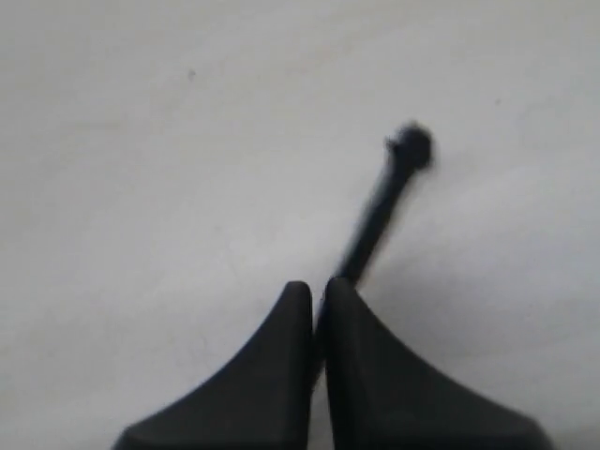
From where the picture was taken, pixel [472, 146] is about 15.1 centimetres away.
Looking through the camera, pixel [55, 34] is about 19.5 centimetres away.
Pixel [130, 338] sits 16.8 centimetres from the camera.
For pixel [186, 379] versus pixel [396, 382], closer to the camera is pixel [396, 382].
The segment joining pixel [472, 146] and pixel [79, 65] has a length of 15.6 centimetres.
